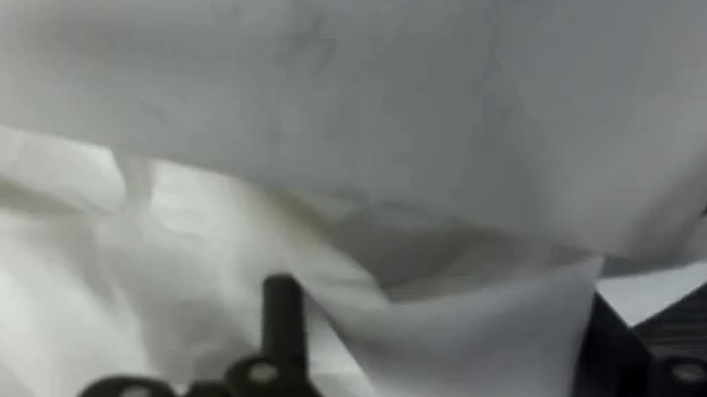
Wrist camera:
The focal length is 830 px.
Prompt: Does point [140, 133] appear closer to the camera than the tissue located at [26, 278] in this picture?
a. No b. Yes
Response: b. Yes

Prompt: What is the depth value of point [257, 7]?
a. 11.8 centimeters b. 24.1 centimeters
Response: a. 11.8 centimeters

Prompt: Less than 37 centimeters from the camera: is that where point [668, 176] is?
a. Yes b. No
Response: a. Yes

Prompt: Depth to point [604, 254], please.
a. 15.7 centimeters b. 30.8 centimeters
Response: a. 15.7 centimeters

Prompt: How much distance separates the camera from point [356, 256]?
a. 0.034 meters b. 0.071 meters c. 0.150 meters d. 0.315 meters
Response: c. 0.150 meters

